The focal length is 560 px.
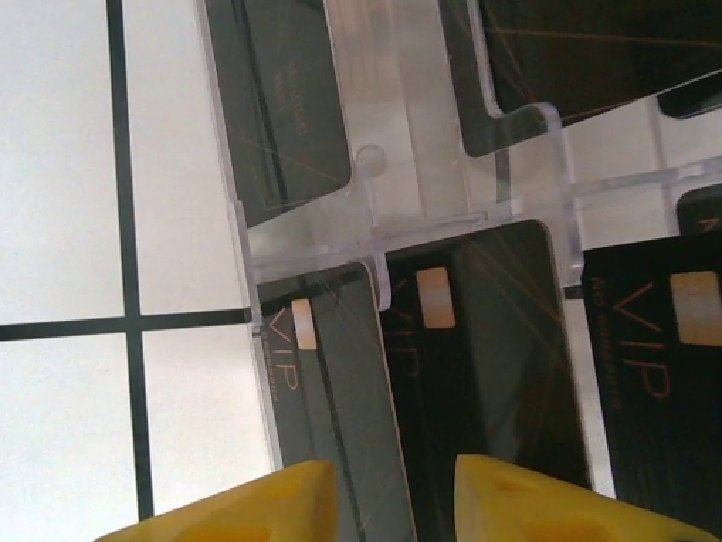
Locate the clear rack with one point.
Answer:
(399, 205)

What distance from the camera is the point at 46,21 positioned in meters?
0.145

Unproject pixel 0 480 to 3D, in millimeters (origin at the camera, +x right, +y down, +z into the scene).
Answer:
(-90, 52, 141)

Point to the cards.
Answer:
[488,361]

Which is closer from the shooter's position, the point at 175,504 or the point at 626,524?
the point at 626,524

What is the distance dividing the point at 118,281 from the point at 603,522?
123mm

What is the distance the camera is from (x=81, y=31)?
146mm

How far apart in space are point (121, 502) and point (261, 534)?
3.63 inches

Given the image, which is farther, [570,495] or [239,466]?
[239,466]

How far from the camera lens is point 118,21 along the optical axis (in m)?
0.147

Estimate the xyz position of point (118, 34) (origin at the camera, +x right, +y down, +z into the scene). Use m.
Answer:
(-0.062, -0.061, 0.147)

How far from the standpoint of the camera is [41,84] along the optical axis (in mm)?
145

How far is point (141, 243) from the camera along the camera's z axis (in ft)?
0.477

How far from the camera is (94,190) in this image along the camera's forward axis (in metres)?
0.145

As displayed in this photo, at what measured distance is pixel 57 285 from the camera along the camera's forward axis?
0.470ft

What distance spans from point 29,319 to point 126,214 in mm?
36

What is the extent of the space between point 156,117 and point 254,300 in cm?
5.4

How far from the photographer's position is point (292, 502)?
7.4cm
